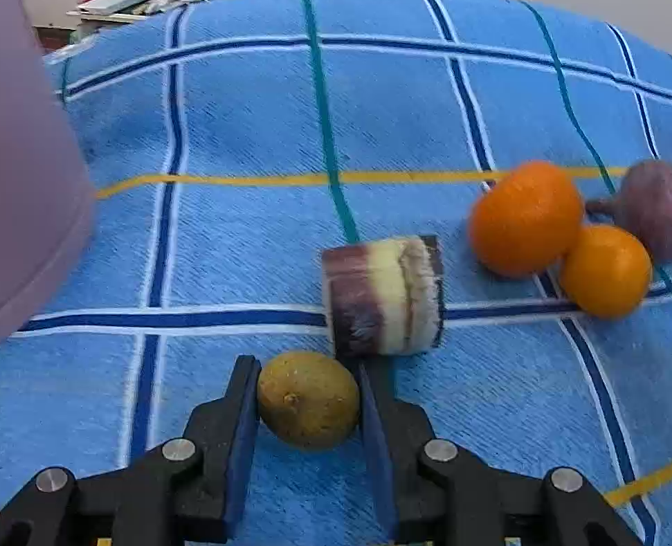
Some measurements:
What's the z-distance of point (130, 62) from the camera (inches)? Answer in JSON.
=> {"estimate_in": 7.9}
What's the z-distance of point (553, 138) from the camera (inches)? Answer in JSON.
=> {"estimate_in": 8.3}
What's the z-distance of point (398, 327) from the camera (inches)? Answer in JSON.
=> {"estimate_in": 4.5}
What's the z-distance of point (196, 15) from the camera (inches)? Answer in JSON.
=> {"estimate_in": 8.0}
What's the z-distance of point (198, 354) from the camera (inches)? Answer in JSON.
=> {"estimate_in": 5.2}
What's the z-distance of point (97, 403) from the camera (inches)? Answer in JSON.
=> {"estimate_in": 4.7}
